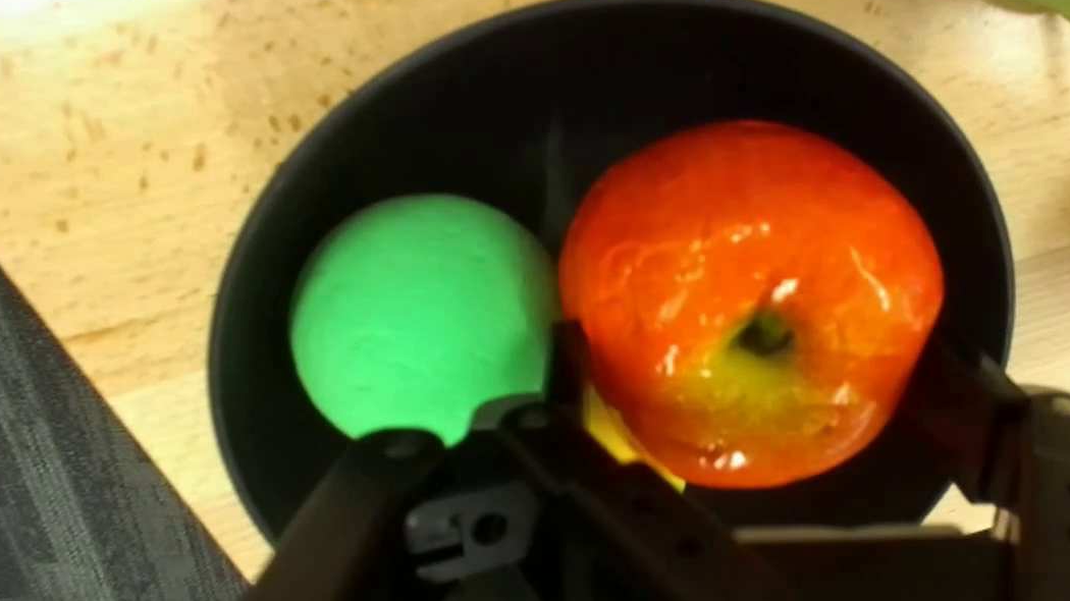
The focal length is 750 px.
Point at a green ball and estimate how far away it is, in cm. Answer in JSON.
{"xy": [422, 311], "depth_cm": 14.3}
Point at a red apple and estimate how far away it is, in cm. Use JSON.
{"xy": [747, 233], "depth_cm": 13.6}
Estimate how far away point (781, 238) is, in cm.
13.7
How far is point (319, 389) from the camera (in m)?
0.154
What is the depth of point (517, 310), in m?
0.149
